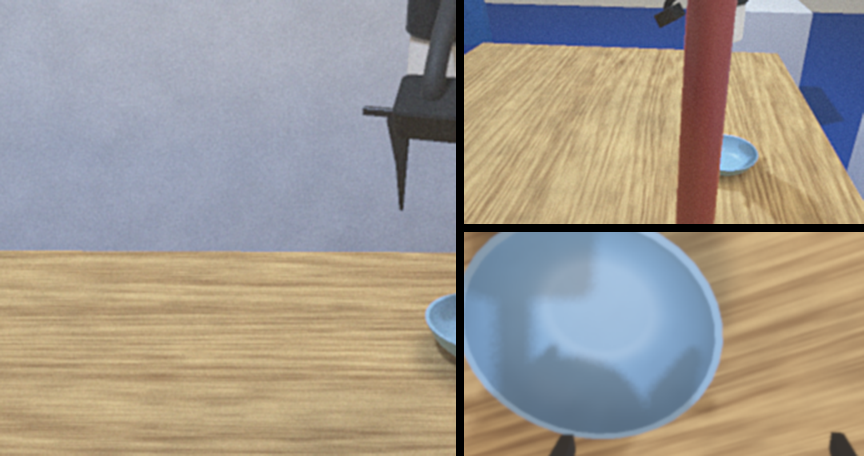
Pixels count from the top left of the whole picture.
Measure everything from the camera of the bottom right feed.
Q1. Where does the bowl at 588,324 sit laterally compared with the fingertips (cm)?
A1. left: 5.1

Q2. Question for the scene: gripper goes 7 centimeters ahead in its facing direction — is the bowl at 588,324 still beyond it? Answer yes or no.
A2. yes

